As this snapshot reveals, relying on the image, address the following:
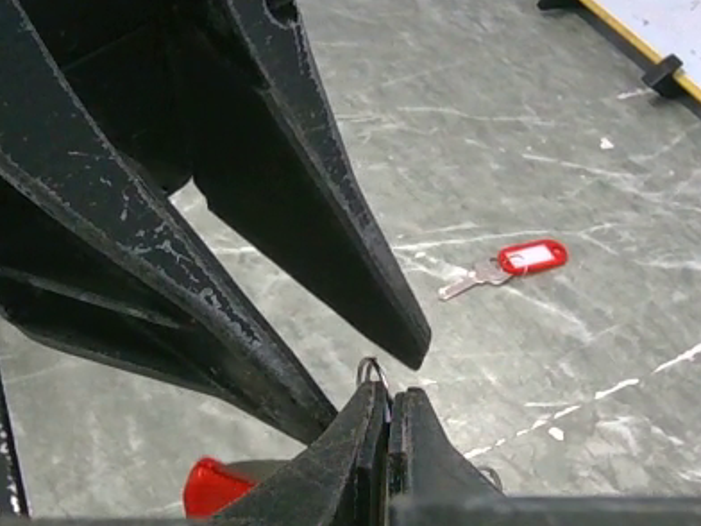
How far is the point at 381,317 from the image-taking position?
15.4cm

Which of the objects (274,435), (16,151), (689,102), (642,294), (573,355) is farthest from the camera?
(689,102)

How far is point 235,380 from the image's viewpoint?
0.150 metres

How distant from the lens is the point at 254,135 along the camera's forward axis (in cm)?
14.1

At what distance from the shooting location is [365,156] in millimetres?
515

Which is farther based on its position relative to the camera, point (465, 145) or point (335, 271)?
point (465, 145)

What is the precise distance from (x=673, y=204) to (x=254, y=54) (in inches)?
16.86

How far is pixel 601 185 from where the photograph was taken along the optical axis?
1.627 ft

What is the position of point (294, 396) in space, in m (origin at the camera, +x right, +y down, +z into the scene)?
(-0.012, 0.028, 0.148)

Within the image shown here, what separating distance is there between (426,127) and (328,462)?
0.463 meters

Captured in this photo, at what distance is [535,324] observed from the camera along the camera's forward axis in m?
0.412

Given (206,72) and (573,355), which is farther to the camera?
(573,355)

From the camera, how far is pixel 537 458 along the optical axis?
1.159ft

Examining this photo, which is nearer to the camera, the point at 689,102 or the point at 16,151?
the point at 16,151

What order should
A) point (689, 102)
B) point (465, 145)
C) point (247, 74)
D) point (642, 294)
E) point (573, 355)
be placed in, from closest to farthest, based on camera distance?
point (247, 74)
point (573, 355)
point (642, 294)
point (465, 145)
point (689, 102)

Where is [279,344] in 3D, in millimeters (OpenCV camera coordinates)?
(-15, 17, 150)

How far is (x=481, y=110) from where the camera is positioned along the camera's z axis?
0.554 m

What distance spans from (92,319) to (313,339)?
253mm

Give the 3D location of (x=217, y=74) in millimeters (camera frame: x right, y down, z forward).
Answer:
(-24, -35, 137)

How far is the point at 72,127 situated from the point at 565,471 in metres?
0.308

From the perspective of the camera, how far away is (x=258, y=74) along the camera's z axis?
0.441 ft

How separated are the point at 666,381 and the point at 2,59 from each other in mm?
373

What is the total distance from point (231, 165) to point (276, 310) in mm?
278
